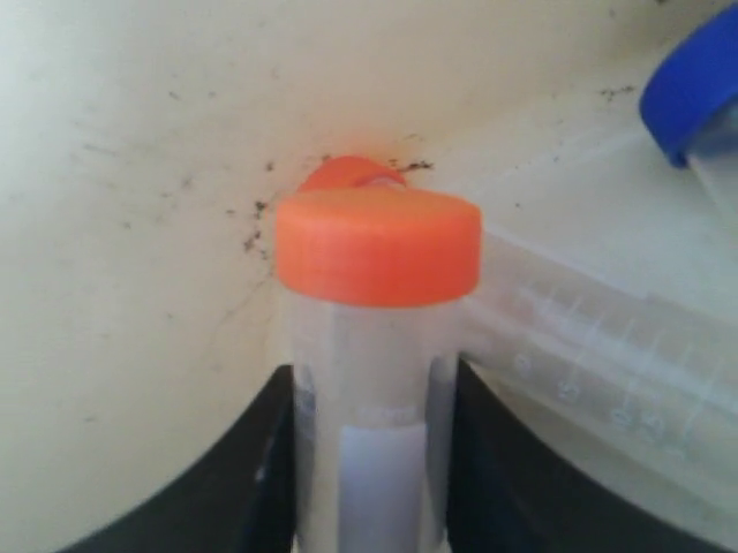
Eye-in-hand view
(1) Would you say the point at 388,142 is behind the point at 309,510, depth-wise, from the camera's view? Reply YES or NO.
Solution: YES
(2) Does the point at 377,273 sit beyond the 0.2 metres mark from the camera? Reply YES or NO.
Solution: NO
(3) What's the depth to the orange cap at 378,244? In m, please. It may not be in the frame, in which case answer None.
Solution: ~0.078 metres
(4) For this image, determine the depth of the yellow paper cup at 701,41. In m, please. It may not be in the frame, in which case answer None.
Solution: None
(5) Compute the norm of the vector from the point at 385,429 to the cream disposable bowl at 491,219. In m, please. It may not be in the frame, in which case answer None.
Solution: None
